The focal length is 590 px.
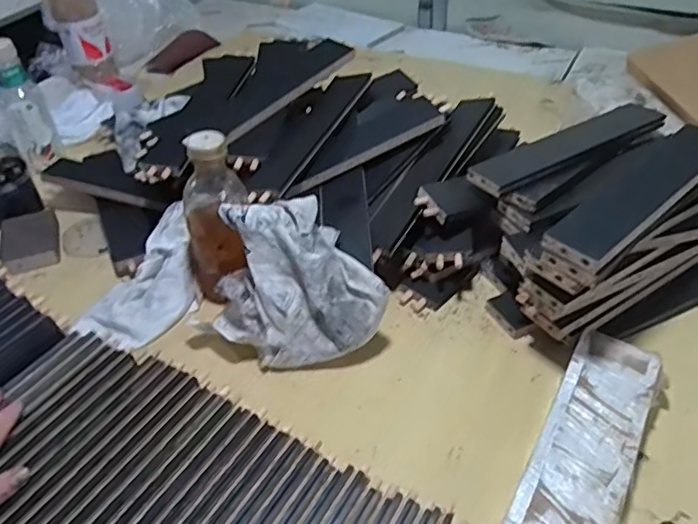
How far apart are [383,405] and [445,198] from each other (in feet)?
0.824

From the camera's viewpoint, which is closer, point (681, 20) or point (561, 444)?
point (561, 444)

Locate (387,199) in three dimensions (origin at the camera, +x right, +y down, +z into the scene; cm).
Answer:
(4.9, -7.9, 74.2)

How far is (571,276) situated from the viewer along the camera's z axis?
530 millimetres

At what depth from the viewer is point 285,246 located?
60.4 centimetres

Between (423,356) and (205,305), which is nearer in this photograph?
(423,356)

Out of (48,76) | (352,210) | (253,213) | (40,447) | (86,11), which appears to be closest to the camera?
(40,447)

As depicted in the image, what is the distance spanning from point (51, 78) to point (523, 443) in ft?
3.854

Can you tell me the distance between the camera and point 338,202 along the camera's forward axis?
71.5 cm

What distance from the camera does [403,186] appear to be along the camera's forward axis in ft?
2.470

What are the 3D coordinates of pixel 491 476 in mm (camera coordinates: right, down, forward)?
(130, 196, 537)

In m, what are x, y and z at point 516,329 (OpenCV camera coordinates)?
(0.188, 0.076, 0.657)

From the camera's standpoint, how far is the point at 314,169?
2.394 feet

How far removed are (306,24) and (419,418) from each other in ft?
3.860

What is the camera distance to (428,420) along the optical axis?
0.582 metres

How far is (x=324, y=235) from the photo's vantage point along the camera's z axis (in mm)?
638

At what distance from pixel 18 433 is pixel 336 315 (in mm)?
308

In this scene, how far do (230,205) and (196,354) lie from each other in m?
0.175

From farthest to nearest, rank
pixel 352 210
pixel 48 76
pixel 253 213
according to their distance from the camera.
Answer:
pixel 48 76
pixel 352 210
pixel 253 213

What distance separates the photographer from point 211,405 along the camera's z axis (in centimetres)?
53.9

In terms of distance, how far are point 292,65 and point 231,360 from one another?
0.468m

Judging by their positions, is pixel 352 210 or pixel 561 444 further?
pixel 352 210

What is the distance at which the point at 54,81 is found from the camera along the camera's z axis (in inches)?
48.41
